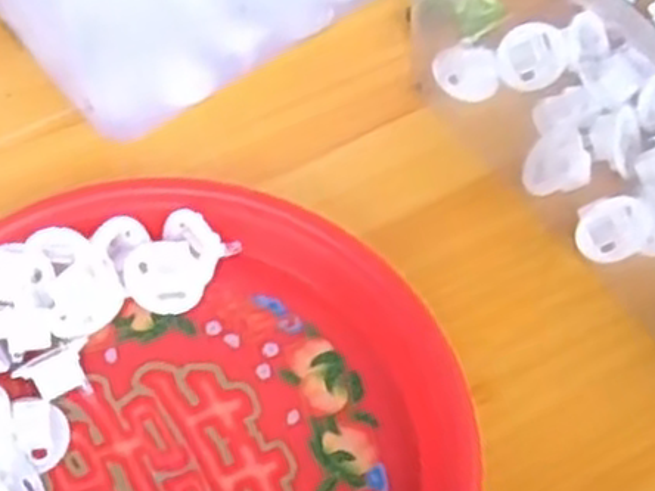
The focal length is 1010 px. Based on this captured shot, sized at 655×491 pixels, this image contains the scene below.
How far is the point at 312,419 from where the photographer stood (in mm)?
408

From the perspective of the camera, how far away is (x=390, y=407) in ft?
1.357

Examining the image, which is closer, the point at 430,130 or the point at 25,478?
the point at 25,478

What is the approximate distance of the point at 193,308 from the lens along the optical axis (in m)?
0.426

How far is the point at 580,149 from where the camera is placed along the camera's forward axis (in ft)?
1.525

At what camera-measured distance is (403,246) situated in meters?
0.446

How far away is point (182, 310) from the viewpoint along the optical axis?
0.425 m

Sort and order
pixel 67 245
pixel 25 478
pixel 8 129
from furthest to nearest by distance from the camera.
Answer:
pixel 8 129 > pixel 67 245 > pixel 25 478

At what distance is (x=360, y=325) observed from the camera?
1.399 feet

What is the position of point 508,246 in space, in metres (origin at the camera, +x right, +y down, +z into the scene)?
(0.080, 0.001, 0.453)

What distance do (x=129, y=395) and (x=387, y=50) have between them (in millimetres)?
212

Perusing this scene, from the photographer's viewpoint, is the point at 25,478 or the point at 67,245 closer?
the point at 25,478

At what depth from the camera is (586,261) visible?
455 mm

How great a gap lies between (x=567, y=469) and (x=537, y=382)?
0.039 metres

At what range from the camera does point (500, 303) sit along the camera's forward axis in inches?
17.31

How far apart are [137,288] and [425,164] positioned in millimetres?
145

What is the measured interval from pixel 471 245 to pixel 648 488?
128mm

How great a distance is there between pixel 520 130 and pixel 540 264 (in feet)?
0.239

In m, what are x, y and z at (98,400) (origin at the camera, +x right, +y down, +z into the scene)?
(-0.094, 0.063, 0.404)

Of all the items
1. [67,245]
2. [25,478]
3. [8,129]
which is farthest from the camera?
[8,129]

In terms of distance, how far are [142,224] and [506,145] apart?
0.175m

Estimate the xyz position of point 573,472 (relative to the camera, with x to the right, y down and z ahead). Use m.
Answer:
(0.101, 0.093, 0.409)

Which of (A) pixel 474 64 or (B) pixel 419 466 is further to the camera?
(A) pixel 474 64
